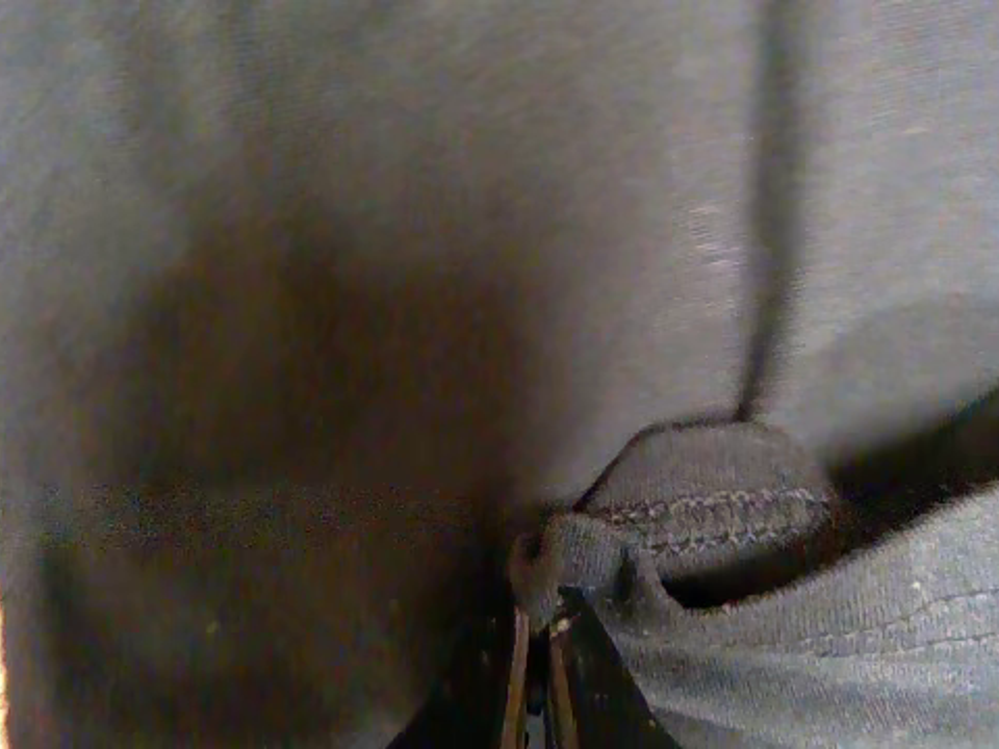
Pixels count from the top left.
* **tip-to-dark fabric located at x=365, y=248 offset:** left by 0.9 inches; up by 1.8 inches; forward by 0.9 inches
